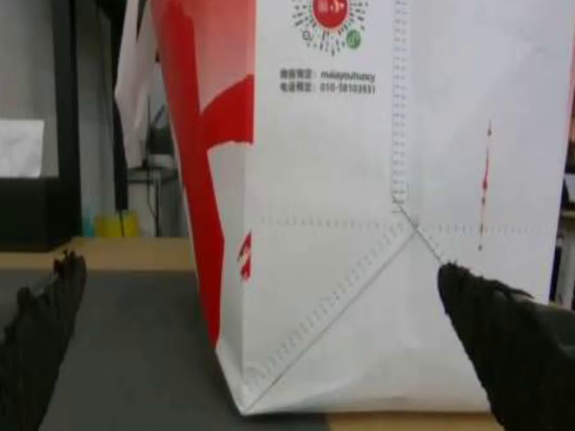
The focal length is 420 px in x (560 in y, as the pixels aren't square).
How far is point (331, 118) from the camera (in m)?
0.25
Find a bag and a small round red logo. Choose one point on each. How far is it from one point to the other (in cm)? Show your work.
Bag: at (371, 108), depth ≈ 25.0 cm
Small round red logo: at (330, 2), depth ≈ 24.5 cm
Difference in the image plane ≈ 5.3 cm
Depth difference = 25.0 - 24.5 = 0.5 cm
Total distance = √(difference in the image plane² + depth difference²) = √(5.3² + 0.5²) = 5.3 cm
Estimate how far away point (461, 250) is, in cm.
26.0
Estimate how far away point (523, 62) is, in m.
0.25
